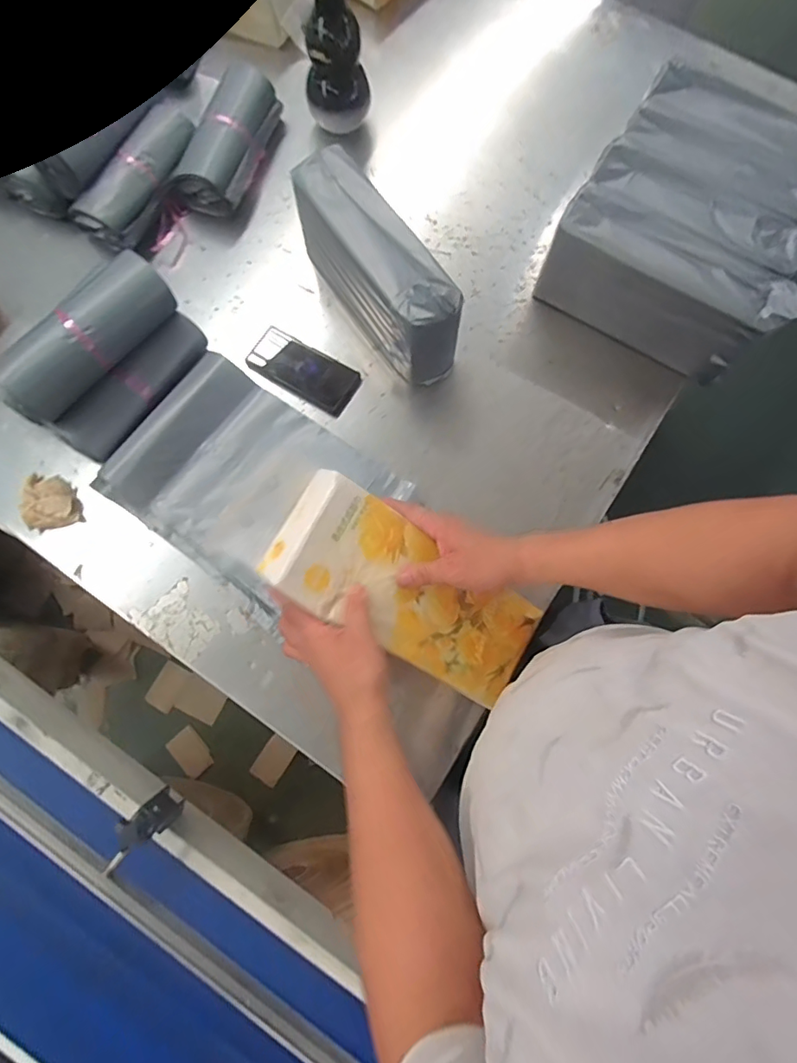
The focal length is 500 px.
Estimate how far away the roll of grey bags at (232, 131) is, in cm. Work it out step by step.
Opposite edges: (259, 70), (189, 211)
Real size ≈ 25.9 cm
Apparent size = sqrt((259 - 189)^2 + (211 - 70)^2) = 157 px
Depth = focal length * real size / apparent size = 500 * 25.9 / 157 = 82.5 cm
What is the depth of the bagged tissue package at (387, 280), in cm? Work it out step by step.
Opposite edges: (294, 167), (453, 366)
Real size ≈ 36.1 cm
Apparent size = sqrt((453 - 294)^2 + (366 - 167)^2) = 255 px
Depth = focal length * real size / apparent size = 500 * 36.1 / 255 = 70.8 cm
